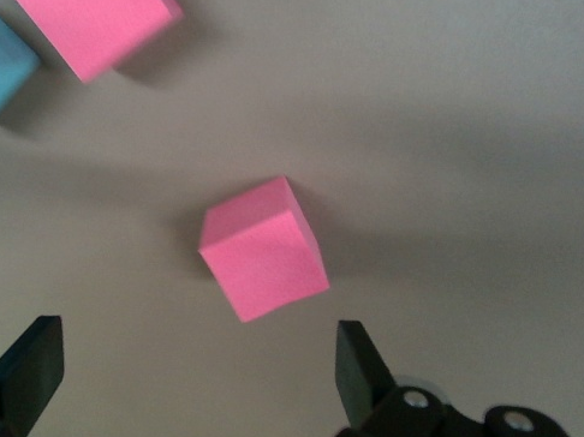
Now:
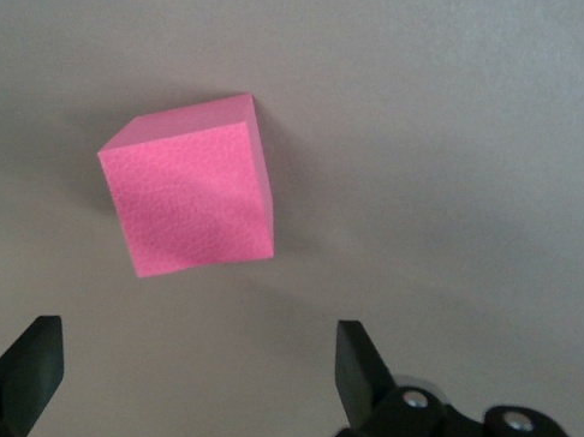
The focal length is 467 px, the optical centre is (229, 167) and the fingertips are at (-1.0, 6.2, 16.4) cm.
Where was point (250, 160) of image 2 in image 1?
[299, 232]
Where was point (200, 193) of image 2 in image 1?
[271, 260]
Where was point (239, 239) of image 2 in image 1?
[304, 282]
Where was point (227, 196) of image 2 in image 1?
[289, 257]
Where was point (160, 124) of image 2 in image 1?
[230, 217]
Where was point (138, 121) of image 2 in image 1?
[213, 215]
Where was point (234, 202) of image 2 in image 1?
[295, 259]
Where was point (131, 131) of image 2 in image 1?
[213, 226]
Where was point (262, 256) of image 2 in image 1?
[322, 289]
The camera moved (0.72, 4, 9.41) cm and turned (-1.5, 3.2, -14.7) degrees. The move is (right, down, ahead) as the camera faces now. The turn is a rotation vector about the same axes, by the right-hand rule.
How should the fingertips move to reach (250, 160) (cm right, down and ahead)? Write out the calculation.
Same point in image 1: (299, 232)
Lens distortion: small
With the camera's turn undone = (299, 232) rotated by (1.5, -3.2, 14.7) degrees = (256, 232)
Disparity in y = 232 - 160 = 72 px
Pixels from centre = 232 - 167 = 65 px
Depth = (focal length * move down - pixels from centre * move ahead) / disparity = (467 * 4 - 65 * 9.41) / 72 = (1868 - 611.65) / 72 = 1256.35 / 72 = 17.4 cm
Right of the camera = (x - centre x) * depth / focal length = (250 - 229) * 17.4 / 467 = 0.8 cm
Down from the camera = (y - centre y) * depth / focal length = (160 - 167) * 17.4 / 467 = -0.3 cm
Offset = (right, down, depth) - fingertips = (0.8, -0.3, 17.4) - (-1.0, 6.2, 16.4) = (1.8, -6.5, 1.0) cm
If I closed now, would that point be between the fingertips? no
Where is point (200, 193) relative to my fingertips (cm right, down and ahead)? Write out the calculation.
Same point in image 1: (271, 260)
Lens distortion: small
With the camera's turn undone = (271, 260) rotated by (1.5, -3.2, 14.7) degrees = (222, 252)
Disparity in y = 252 - 193 = 59 px
Pixels from centre = 252 - 167 = 85 px
Depth = (focal length * move down - pixels from centre * move ahead) / disparity = (467 * 4 - 85 * 9.41) / 59 = (1868 - 799.85) / 59 = 1068.15 / 59 = 18.1 cm
Right of the camera = (x - centre x) * depth / focal length = (200 - 229) * 18.1 / 467 = -1.1 cm
Down from the camera = (y - centre y) * depth / focal length = (193 - 167) * 18.1 / 467 = 1.0 cm
Offset = (right, down, depth) - fingertips = (-1.1, 1.0, 18.1) - (-1.0, 6.2, 16.4) = (-0.1, -5.2, 1.7) cm
If I closed now, would that point be between the fingertips? no
